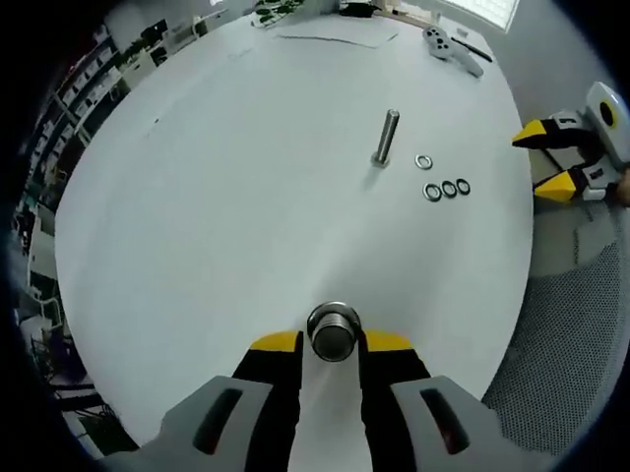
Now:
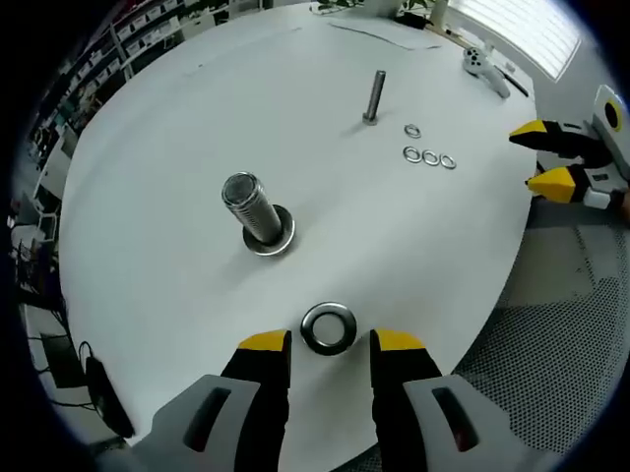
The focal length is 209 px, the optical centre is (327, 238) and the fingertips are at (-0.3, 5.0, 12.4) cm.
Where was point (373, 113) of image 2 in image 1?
[384, 154]
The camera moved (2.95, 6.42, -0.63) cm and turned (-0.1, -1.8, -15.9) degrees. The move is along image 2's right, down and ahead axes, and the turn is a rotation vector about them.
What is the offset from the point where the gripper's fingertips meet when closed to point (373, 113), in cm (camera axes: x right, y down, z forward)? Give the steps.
In image 1: (384, 154)
Lens distortion: too large to triangulate
Estimated depth ≈ 17.1 cm
Right of the camera ≈ 4.5 cm
Down from the camera ≈ -12.1 cm
From the fingertips = (right, down, depth) − fingertips = (4.5, -12.1, 17.1) − (-0.3, 5.0, 12.4) = (4.8, -17.1, 4.7) cm
Between the fingers? no
